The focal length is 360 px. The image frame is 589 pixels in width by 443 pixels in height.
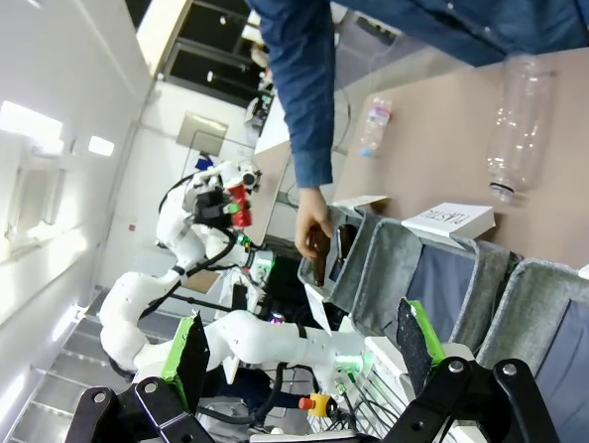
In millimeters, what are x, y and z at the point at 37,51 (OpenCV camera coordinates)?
(-1937, -1313, 2024)

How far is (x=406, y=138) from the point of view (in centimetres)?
84.7

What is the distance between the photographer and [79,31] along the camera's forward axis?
2.553 m

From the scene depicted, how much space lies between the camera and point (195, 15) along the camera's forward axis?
15.501 feet

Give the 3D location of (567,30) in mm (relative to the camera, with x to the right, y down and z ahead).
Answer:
(426, -301, 387)

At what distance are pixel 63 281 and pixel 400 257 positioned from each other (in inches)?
172.44

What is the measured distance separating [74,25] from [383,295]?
3307mm

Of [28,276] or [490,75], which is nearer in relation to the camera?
[490,75]

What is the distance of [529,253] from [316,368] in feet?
2.371

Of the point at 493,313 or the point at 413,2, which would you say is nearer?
the point at 493,313

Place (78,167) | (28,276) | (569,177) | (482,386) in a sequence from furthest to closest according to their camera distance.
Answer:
(78,167), (28,276), (569,177), (482,386)

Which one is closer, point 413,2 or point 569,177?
point 569,177

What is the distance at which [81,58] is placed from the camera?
2.811 metres

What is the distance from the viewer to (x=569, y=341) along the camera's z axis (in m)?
0.328

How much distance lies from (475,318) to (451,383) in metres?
0.389

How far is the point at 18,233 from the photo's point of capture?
8.179ft

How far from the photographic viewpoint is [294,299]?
217.5cm

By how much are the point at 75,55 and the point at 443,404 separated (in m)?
3.672

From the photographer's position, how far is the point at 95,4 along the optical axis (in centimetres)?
262.0

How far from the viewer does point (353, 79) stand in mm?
3615

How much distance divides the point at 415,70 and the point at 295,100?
2.211 metres

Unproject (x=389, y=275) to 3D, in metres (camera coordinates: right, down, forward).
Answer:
(0.189, 0.107, 0.698)

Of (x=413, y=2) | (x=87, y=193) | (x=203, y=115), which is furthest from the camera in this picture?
(x=203, y=115)
